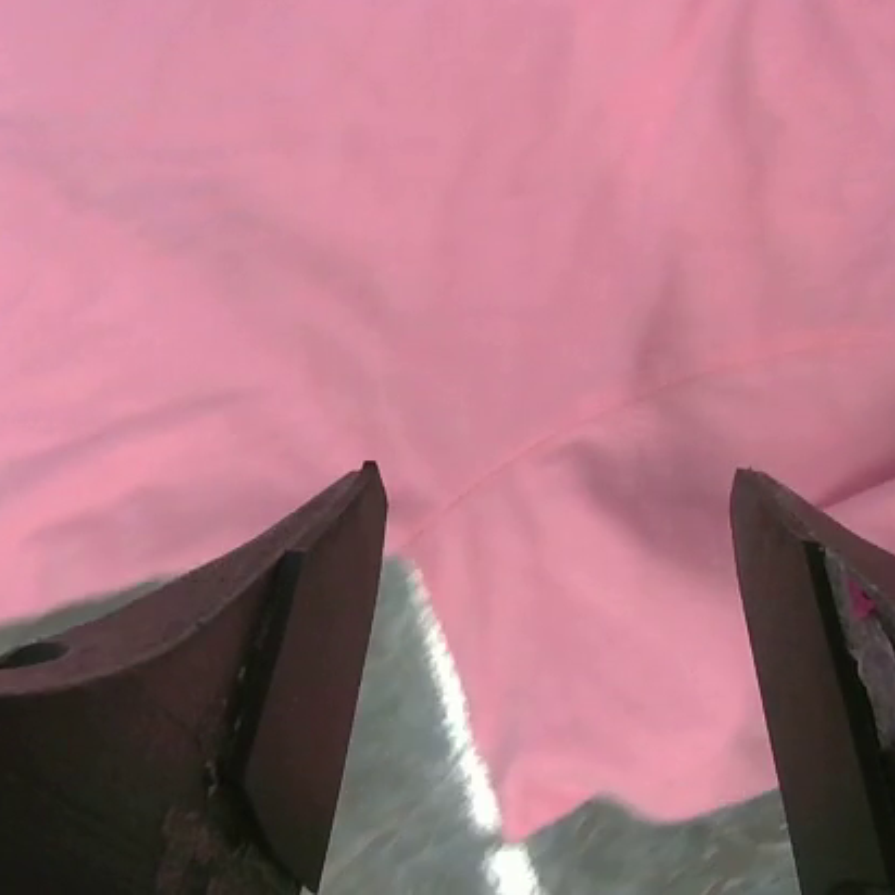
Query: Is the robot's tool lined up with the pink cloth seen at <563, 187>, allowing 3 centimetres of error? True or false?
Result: false
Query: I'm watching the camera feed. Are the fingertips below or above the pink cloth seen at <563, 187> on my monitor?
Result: below
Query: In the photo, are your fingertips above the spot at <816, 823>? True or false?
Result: true
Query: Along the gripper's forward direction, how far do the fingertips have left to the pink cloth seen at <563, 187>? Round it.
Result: approx. 15 centimetres
